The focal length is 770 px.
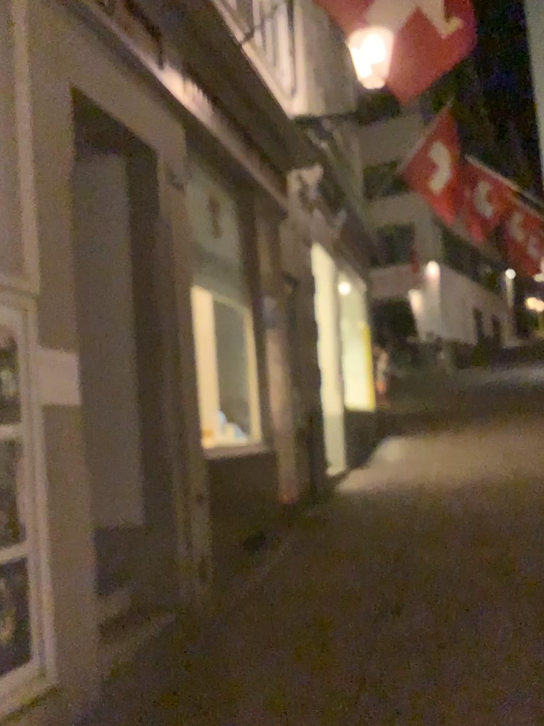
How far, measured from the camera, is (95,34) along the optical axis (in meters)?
4.59

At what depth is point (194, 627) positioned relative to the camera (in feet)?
15.2

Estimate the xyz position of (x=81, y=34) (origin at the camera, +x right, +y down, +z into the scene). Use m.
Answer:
(-1.06, -1.82, 4.36)

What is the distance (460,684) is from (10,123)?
10.5ft

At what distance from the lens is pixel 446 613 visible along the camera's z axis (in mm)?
4571

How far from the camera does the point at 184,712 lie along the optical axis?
3.54m

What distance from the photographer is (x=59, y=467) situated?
342 cm

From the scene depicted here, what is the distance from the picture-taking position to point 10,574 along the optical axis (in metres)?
2.99

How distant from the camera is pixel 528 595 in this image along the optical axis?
4.67 meters

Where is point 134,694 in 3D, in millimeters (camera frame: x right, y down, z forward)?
(-668, 1611, 3727)

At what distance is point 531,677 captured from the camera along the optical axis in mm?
3583

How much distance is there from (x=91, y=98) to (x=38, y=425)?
2.24 meters

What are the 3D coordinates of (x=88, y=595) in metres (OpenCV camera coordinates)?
(-0.91, 1.15, 3.81)

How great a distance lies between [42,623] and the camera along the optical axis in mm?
3133
